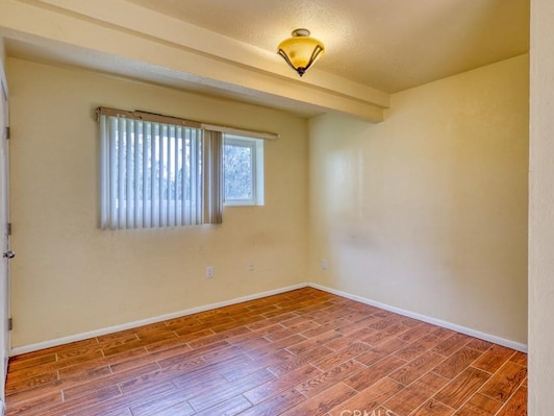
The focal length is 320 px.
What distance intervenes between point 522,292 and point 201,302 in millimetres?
3103

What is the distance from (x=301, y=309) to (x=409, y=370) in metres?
1.54

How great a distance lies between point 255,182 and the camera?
4216mm

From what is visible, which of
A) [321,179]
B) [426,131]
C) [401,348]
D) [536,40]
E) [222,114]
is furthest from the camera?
[321,179]

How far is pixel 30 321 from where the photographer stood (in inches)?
109

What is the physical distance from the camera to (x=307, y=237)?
183 inches

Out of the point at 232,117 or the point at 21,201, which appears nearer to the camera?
the point at 21,201

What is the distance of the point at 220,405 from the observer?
6.61 ft

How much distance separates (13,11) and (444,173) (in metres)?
3.35

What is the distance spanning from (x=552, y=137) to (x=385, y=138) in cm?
218

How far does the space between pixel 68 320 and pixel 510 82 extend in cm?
431

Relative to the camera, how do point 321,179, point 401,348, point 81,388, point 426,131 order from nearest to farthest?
point 81,388 < point 401,348 < point 426,131 < point 321,179

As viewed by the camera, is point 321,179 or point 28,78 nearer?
point 28,78

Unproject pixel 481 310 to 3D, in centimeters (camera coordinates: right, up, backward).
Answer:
(185, -92, -281)

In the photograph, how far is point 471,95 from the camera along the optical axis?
2807 mm

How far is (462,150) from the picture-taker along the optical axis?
2.88m

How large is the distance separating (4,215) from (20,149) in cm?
64

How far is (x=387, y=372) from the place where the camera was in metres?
2.30

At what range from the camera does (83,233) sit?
117 inches

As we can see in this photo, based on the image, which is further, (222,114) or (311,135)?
(311,135)

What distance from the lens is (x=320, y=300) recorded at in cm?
398

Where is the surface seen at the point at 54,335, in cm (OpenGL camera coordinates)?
(-191, -109, -286)

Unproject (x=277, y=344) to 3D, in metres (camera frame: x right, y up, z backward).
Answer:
(0.01, -1.19, -2.80)
